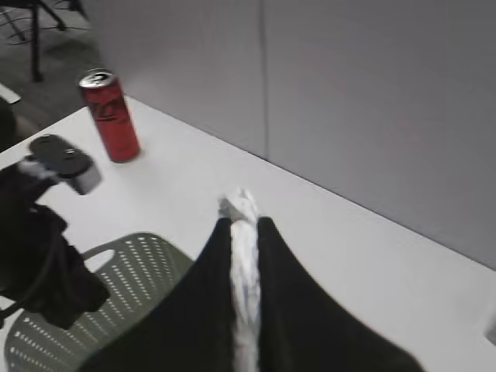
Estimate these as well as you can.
To fit around the red can, the fingers should spread 50 millimetres.
The span of the red can along its longest direction is 148 millimetres.
The distance between the lens and the red can is 528 millimetres.
